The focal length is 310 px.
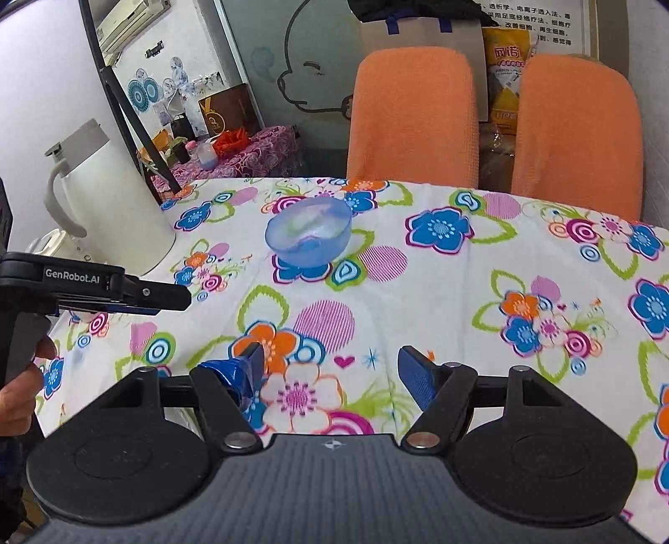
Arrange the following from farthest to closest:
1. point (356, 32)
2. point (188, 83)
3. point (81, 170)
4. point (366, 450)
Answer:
point (188, 83) > point (356, 32) > point (81, 170) > point (366, 450)

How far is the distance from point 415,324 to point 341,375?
8.0cm

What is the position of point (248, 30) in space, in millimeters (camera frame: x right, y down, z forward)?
(-435, -1231, 1185)

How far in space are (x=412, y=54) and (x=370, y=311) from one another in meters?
0.714

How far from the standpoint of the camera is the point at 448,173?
737 millimetres

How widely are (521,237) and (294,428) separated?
309 mm

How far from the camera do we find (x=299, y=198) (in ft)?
1.536

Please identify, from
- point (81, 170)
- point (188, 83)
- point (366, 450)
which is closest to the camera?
point (366, 450)

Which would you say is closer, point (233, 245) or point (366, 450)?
point (366, 450)

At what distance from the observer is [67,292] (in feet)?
0.408

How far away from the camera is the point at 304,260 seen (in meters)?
0.331

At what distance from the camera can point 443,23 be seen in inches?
28.30

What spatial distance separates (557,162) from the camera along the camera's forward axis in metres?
0.590

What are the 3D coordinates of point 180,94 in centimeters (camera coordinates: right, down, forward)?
(-106.1, -123.2, 170.8)

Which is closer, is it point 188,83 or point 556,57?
point 556,57

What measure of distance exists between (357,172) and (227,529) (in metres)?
0.921

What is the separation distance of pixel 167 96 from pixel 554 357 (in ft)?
8.243

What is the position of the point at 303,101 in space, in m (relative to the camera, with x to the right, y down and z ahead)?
(-0.161, -0.877, 1.424)

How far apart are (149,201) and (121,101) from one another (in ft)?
1.105

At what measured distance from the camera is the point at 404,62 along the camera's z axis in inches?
26.21

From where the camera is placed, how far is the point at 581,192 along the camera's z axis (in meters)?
0.585

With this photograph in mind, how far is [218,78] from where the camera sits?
4.910 feet

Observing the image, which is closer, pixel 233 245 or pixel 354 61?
pixel 233 245
